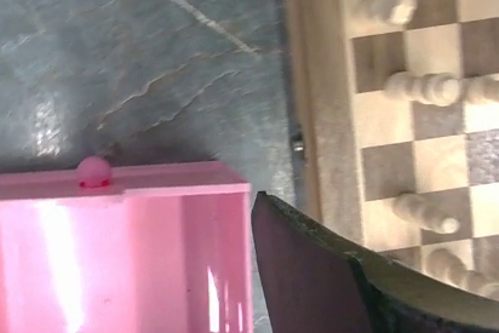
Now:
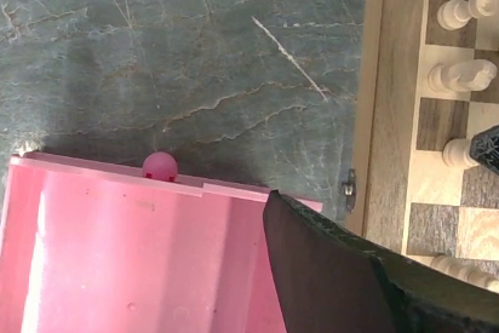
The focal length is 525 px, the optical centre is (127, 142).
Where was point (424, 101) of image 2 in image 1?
[356, 41]
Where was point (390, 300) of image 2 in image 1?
on the gripper
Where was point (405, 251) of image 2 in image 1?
[364, 199]
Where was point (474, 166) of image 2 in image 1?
[420, 96]
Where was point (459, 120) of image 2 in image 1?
[396, 52]
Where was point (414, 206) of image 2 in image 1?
[365, 151]
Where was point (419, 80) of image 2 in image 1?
[346, 21]
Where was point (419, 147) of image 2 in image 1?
[359, 89]
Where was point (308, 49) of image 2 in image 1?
[228, 10]
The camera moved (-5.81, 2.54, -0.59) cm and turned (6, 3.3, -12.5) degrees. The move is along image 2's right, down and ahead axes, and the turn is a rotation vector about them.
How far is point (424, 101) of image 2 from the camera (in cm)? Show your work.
Same point in image 1: (356, 41)
Lens distortion: small
Corrected for the turn = (356, 41) rotated by (-6, -3.3, 12.5) degrees = (329, 145)
Shift in x = 329 - 424 = -95 px
Pixels from centre = 329 - 127 = 202 px
Depth = (focal length * move right - pixels from centre * move ahead) / shift = (525 * (-5.81) - 202 * (-0.59)) / (-95) = (-3050.25 - (-119.18)) / (-95) = -2931.07 / (-95) = 30.9 cm
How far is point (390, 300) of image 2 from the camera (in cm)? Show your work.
Same point in image 1: it moves with the camera, so can't triangulate
Estimated depth ≈ 8.0 cm
